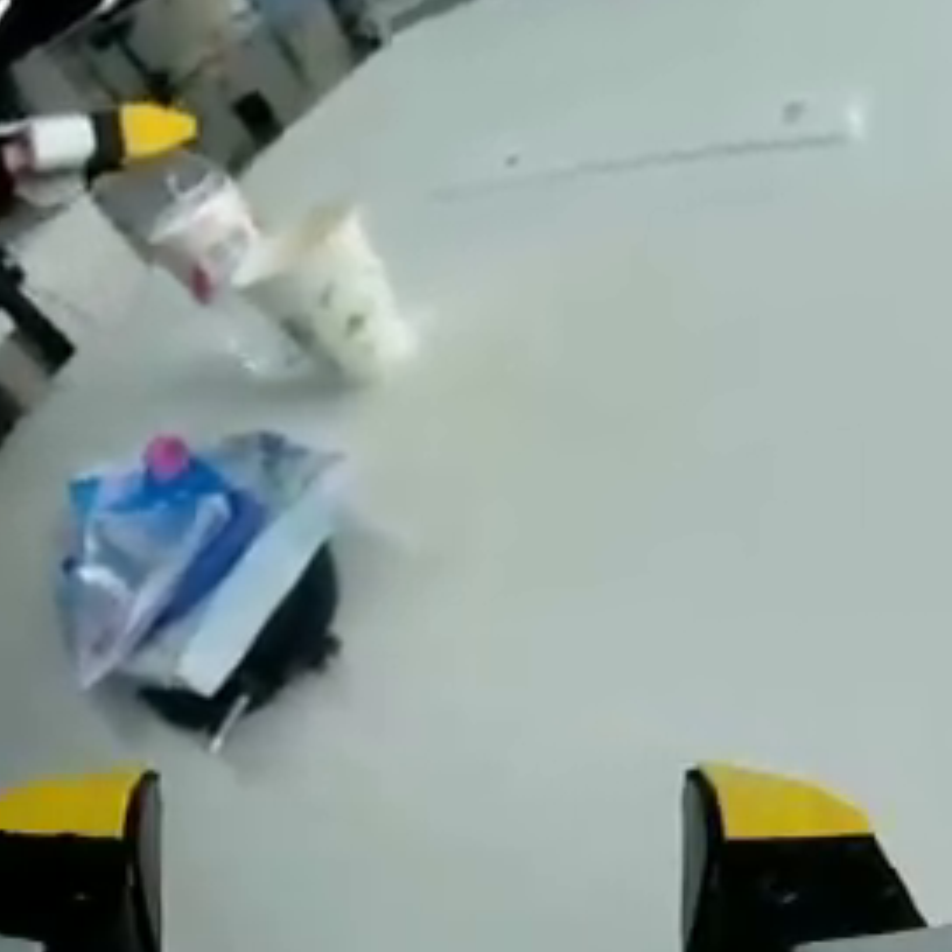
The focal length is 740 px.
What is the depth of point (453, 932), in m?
0.17
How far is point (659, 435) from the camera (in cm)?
25.9
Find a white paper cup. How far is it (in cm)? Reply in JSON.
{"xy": [313, 274], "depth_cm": 34.1}
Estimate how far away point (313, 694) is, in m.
0.27
